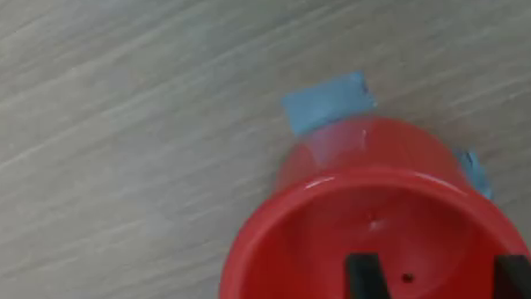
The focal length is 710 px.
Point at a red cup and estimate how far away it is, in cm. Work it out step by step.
Location: (368, 183)
Opposite edges: (246, 222), (510, 222)
Size in pixels = 510 − 246 = 264 px
True size ≈ 7.7 cm
Depth = focal length × true size ÷ size in pixels = 710 × 7.7 ÷ 264 = 20.7 cm
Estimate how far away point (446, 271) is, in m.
0.28
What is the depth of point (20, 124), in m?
0.28
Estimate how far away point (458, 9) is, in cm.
26.2
